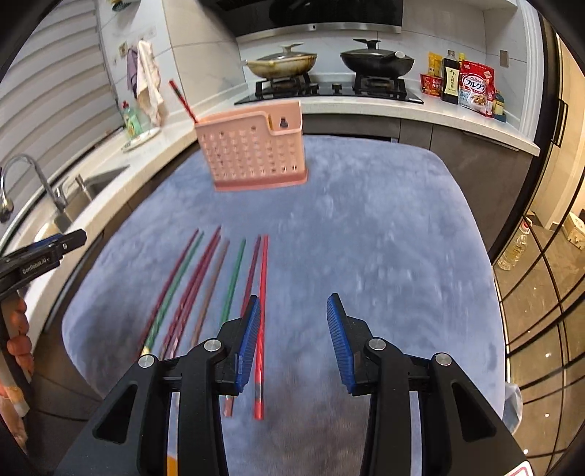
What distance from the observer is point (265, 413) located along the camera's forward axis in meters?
0.17

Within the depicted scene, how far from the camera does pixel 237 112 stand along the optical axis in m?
0.36

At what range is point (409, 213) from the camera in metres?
0.33

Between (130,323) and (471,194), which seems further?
(471,194)

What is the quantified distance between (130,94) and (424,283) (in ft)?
4.23

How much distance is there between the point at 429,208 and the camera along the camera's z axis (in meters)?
0.33

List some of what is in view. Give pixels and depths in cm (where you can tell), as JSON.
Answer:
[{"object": "cloth", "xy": [292, 262], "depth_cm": 29.1}, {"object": "glass partition", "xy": [540, 278]}]

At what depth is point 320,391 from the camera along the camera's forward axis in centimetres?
18.3

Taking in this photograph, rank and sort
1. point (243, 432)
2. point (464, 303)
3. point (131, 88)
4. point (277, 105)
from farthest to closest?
point (131, 88), point (277, 105), point (464, 303), point (243, 432)

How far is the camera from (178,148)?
1.972 ft

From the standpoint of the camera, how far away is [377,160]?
0.45 metres

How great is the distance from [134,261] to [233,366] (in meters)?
0.36

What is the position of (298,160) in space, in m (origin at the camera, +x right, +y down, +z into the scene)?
(0.008, -0.149, 0.378)

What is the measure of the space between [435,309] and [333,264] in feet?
0.46

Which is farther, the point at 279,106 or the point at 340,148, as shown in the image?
the point at 340,148

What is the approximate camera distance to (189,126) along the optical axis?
0.69 meters

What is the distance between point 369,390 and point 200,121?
44.5 cm

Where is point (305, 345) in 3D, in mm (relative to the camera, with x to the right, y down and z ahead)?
(11, 102, 218)
